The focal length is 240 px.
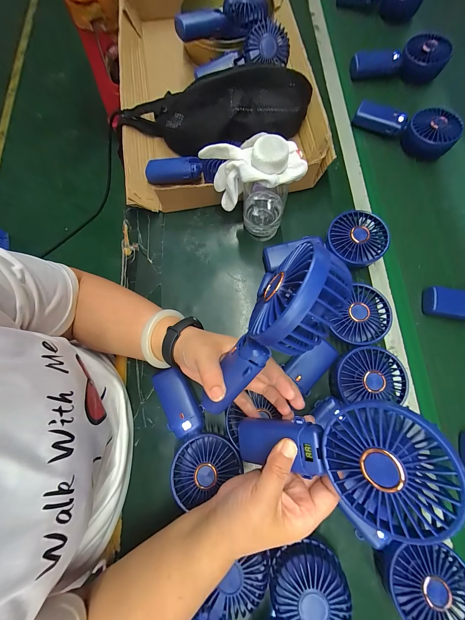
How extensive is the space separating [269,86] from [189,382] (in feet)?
1.599

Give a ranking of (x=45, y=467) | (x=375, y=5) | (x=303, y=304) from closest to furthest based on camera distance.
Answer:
(x=303, y=304)
(x=45, y=467)
(x=375, y=5)

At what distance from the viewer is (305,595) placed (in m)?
0.257

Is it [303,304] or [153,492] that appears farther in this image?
[153,492]

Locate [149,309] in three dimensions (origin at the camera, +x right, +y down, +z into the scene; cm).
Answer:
(-11.0, 0.0, 32.0)

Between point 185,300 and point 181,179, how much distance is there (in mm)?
207

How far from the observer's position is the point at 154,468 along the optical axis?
33.2 centimetres

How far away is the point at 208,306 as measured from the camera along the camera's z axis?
0.397 meters

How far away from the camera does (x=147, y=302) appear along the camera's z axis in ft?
1.096

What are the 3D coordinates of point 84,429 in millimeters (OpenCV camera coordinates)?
(-143, 115, 233)

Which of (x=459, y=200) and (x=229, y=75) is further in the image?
(x=459, y=200)

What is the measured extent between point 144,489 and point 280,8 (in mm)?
944

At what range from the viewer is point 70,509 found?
19.8 cm

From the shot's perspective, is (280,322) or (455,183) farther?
(455,183)

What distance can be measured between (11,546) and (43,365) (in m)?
0.125

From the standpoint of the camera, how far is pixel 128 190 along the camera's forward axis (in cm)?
39.6

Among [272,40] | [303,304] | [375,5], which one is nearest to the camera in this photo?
[303,304]

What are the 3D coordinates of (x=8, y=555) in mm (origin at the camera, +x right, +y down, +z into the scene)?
(-148, 163, 160)

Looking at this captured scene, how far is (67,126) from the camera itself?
1.277 metres

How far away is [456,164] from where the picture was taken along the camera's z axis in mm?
461

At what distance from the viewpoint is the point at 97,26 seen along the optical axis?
2.677ft

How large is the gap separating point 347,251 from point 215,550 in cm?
38.4

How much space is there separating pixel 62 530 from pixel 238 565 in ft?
0.624
